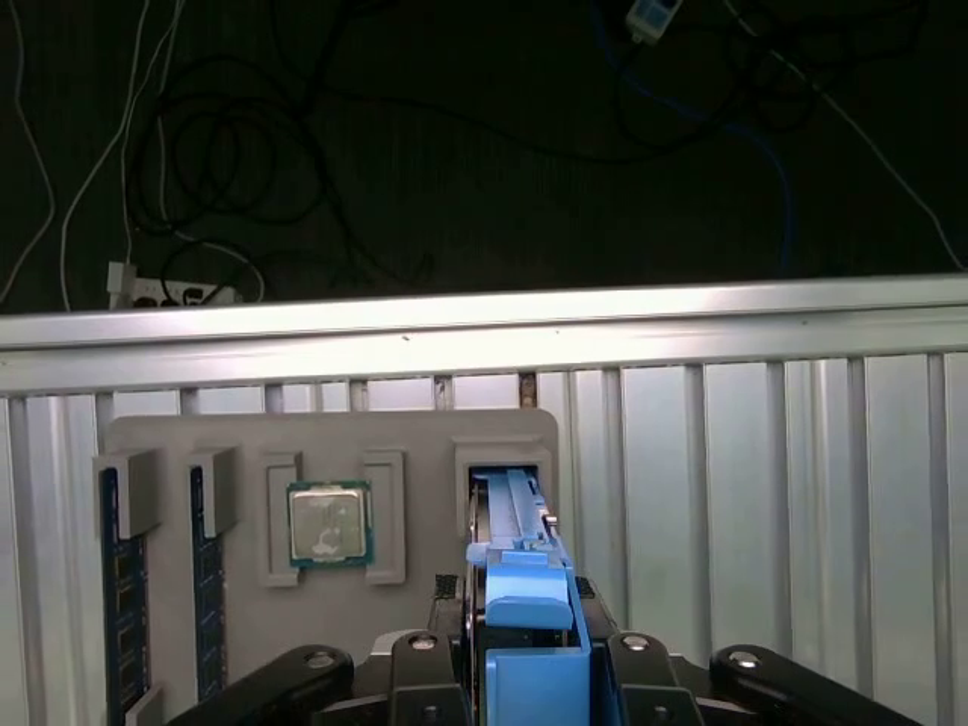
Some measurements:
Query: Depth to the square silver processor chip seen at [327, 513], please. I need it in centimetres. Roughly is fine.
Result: 26
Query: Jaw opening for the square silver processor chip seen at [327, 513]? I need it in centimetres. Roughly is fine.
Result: 3
